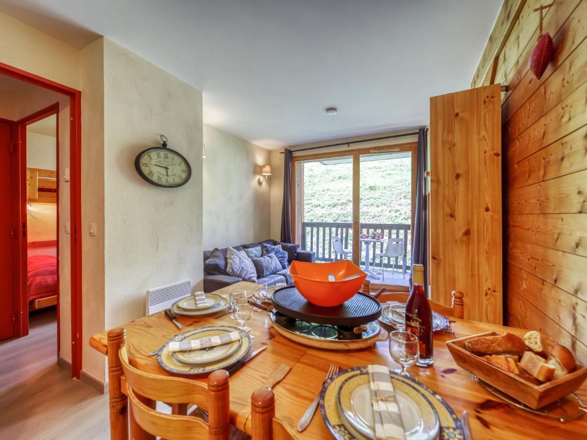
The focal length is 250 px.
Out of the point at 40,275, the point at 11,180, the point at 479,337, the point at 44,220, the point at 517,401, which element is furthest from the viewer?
the point at 44,220

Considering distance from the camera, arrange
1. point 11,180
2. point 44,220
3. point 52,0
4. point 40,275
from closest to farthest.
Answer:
point 52,0, point 11,180, point 40,275, point 44,220

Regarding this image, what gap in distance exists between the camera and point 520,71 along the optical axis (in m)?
1.37

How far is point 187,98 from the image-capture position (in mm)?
2447

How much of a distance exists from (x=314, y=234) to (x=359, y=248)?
1517mm

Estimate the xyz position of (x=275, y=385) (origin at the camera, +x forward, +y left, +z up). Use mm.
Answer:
(717, 51, -471)

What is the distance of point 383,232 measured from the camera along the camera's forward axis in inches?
209

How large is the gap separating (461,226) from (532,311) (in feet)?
1.85

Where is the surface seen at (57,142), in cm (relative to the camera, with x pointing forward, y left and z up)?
(205, 192, 63)

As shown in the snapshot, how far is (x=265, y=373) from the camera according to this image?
775mm

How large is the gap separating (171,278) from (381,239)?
404 centimetres

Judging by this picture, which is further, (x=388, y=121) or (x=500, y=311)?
(x=388, y=121)

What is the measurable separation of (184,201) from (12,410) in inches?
71.9

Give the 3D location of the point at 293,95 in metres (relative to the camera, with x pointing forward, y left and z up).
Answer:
(2.77, 0.00, 1.36)

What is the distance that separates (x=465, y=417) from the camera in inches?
23.1

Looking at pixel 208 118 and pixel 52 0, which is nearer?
pixel 52 0

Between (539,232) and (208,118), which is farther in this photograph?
(208,118)

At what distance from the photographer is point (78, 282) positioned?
1942 millimetres

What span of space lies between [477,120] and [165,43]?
226 centimetres

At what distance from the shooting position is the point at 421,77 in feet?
7.93

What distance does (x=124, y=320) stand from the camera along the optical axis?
76.4 inches

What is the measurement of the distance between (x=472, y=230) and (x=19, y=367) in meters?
3.69

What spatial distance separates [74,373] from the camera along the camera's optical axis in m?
1.99
